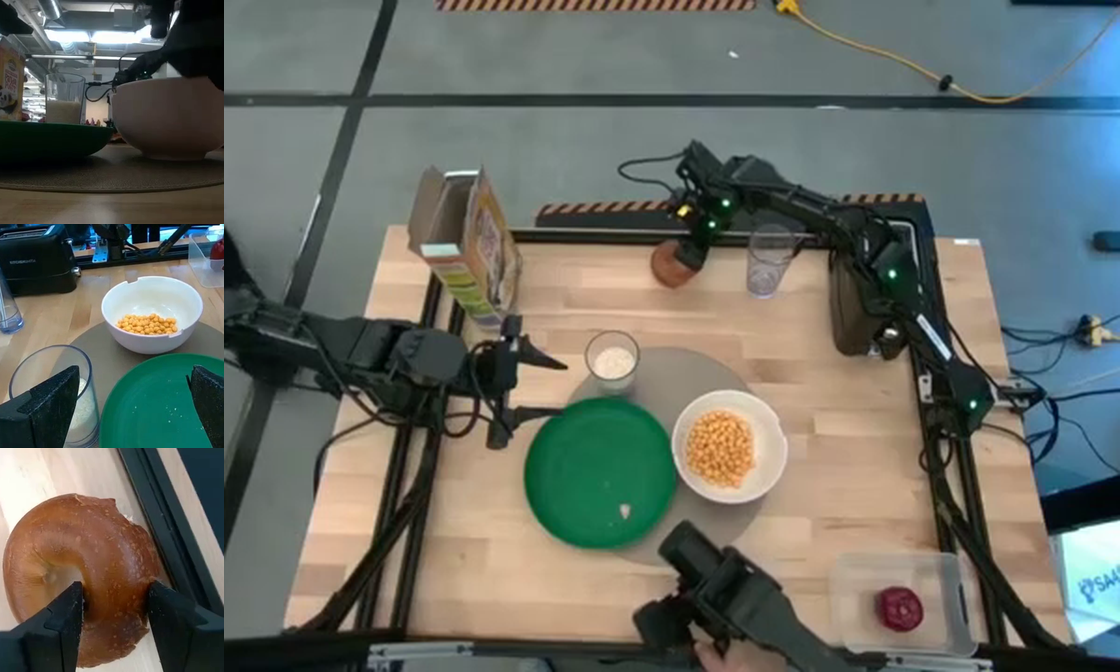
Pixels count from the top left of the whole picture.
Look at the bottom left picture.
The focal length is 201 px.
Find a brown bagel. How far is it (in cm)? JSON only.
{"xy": [77, 560], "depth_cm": 10.5}
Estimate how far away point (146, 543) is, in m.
0.11
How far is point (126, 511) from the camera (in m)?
0.15
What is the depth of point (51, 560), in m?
0.11
